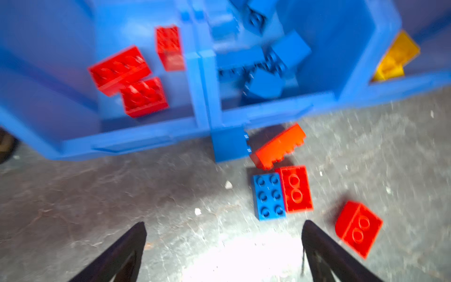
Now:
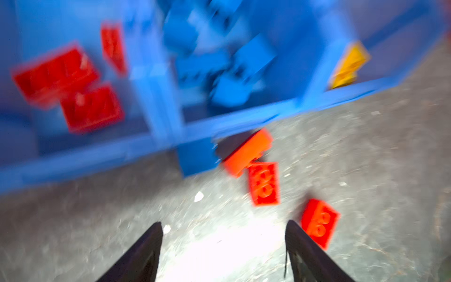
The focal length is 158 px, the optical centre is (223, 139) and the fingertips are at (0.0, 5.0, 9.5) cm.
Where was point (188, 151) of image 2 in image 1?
[223, 138]
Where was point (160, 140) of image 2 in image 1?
[200, 122]
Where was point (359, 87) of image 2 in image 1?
[408, 81]
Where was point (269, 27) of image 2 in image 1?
[305, 23]
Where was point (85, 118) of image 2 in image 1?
[139, 102]
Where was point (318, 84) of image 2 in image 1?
[361, 74]
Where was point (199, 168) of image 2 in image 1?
[232, 155]
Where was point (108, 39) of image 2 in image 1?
[162, 37]
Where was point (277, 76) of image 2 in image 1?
[312, 71]
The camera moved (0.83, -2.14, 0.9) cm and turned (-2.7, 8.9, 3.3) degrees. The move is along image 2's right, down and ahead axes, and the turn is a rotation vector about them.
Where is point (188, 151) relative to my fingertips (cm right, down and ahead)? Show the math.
In image 1: (223, 138)
Lens distortion: small
Without the rotation = (223, 138) rotated by (2.7, -8.9, -3.3) degrees = (198, 131)
Parallax in y = 131 - 151 = -20 px
Pixels from centre = 131 - 139 = -8 px
Depth = (focal length * move down - pixels from centre * move ahead) / parallax = (158 * (-2.14) - (-8) * 0.9) / (-20) = (-338.12 - (-7.2)) / (-20) = -330.92 / (-20) = 16.5 cm
Right of the camera = (x - centre x) * depth / focal length = (188 - 223) * 16.5 / 158 = -3.7 cm
Down from the camera = (y - centre y) * depth / focal length = (151 - 139) * 16.5 / 158 = 1.3 cm
From the fingertips = (right, down, depth) - fingertips = (-3.7, 1.3, 16.5) - (0.0, 5.0, 9.5) = (-3.7, -3.7, 7.0) cm
Would the fingertips close on that exact spot? no
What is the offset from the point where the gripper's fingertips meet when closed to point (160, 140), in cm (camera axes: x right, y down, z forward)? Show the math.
In image 1: (200, 122)
Lens distortion: small
Without the rotation = (200, 122) rotated by (2.7, -8.9, -3.3) degrees = (173, 116)
Parallax in y = 116 - 140 = -24 px
Pixels from centre = 116 - 139 = -23 px
Depth = (focal length * move down - pixels from centre * move ahead) / parallax = (158 * (-2.14) - (-23) * 0.9) / (-24) = (-338.12 - (-20.7)) / (-24) = -317.42 / (-24) = 13.2 cm
Right of the camera = (x - centre x) * depth / focal length = (160 - 223) * 13.2 / 158 = -5.3 cm
Down from the camera = (y - centre y) * depth / focal length = (140 - 139) * 13.2 / 158 = 0.1 cm
From the fingertips = (right, down, depth) - fingertips = (-5.3, 0.1, 13.2) - (0.0, 5.0, 9.5) = (-5.3, -4.9, 3.7) cm
Would the fingertips close on that exact spot? no
